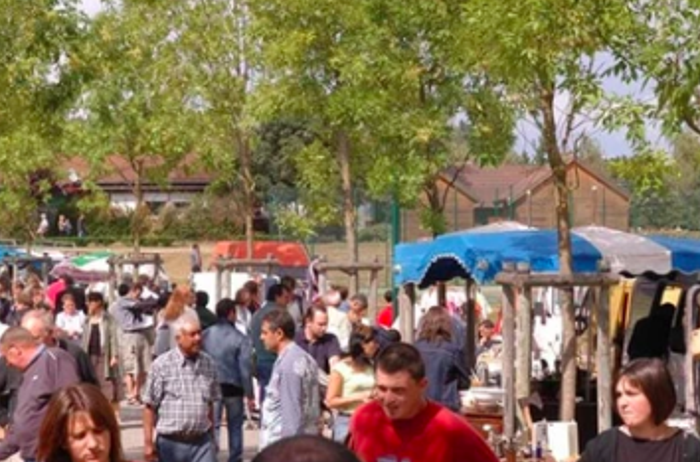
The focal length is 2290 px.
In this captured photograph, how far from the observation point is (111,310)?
30.3 m

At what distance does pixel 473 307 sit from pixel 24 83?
676 cm

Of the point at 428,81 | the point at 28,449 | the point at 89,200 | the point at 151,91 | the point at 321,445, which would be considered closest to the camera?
the point at 321,445

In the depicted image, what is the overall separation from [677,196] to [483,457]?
39481 mm

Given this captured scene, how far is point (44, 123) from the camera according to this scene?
25.5 meters

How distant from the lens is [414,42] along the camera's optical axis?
1426 inches

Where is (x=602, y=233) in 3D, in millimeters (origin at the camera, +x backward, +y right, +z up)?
(-26949, 2969, -35)

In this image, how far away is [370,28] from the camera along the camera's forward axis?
116ft

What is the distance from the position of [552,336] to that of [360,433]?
67.9 feet

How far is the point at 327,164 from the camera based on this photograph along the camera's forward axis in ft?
155

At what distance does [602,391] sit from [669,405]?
962 centimetres

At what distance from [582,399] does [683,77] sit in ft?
27.5

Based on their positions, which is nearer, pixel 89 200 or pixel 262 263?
pixel 262 263

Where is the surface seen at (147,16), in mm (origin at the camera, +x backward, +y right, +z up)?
(-53617, -4757, 5035)

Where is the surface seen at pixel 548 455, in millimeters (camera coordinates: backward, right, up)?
(-16904, 1468, -1658)

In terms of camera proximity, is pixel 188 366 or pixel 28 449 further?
pixel 188 366

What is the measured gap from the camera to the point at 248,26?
48.5m

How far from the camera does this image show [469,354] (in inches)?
1077

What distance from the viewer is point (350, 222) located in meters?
44.6

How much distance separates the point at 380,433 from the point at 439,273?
1860cm

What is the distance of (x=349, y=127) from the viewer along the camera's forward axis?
4269 centimetres

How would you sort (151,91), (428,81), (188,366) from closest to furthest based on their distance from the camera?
(188,366), (428,81), (151,91)

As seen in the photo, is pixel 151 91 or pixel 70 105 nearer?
pixel 70 105
